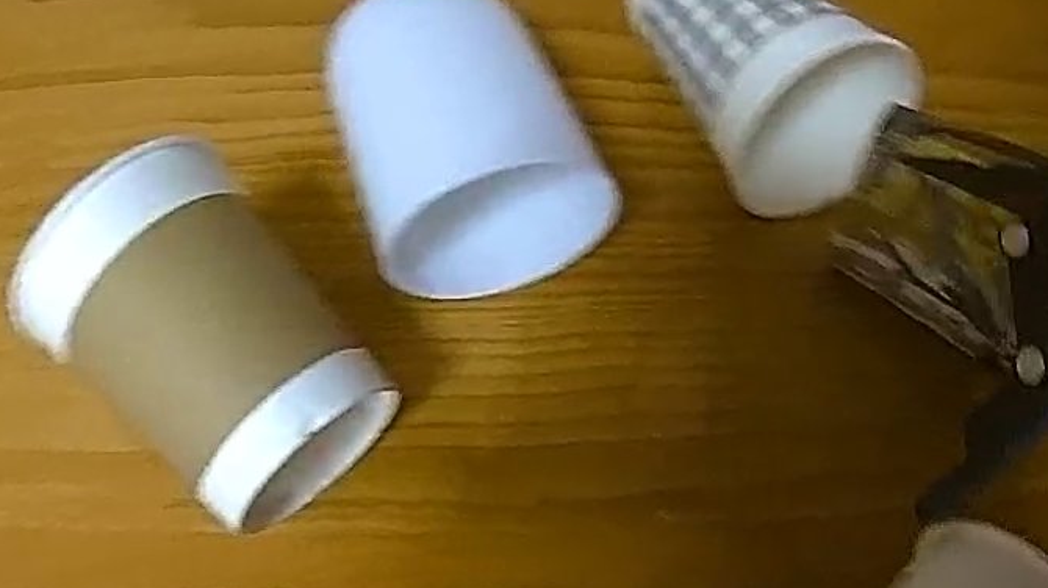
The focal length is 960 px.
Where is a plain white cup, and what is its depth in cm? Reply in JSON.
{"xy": [507, 224], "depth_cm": 27.9}
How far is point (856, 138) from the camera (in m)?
0.283
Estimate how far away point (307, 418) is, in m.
0.209
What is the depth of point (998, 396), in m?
0.194
